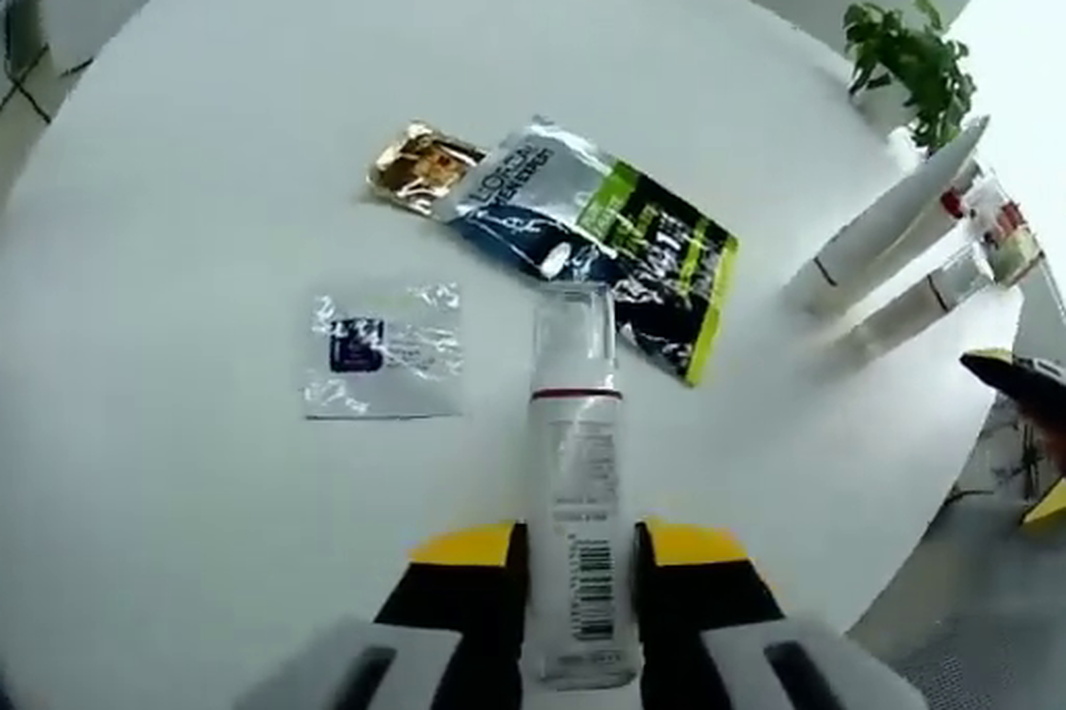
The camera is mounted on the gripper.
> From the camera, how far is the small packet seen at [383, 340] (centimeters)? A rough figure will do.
17 centimeters
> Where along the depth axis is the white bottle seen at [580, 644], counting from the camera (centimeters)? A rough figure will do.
9 centimeters
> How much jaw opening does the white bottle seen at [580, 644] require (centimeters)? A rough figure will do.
2 centimeters
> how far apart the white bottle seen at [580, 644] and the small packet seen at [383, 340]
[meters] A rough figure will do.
0.14 meters
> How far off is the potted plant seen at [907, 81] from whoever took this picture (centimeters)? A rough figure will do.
59 centimeters
